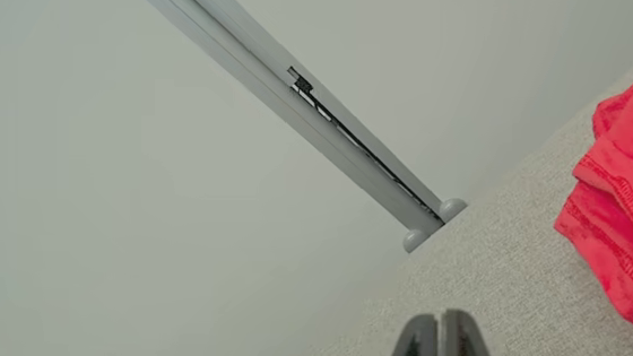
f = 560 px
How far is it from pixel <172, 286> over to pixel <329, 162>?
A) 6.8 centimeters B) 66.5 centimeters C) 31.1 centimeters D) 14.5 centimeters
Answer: C)
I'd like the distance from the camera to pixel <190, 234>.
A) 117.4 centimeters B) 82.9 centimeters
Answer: B)
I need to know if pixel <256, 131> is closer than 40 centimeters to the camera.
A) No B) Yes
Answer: A)
